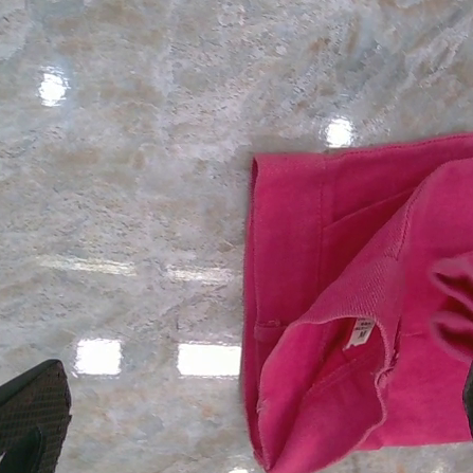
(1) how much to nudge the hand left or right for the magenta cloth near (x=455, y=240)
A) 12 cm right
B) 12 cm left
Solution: A
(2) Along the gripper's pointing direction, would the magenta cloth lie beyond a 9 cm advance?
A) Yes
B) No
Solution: A
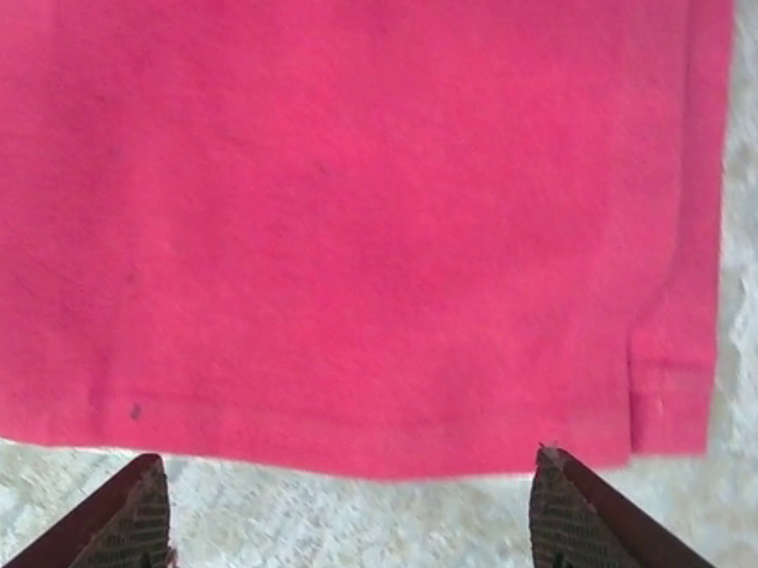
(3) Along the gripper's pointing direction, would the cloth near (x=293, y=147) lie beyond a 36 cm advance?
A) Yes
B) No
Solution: B
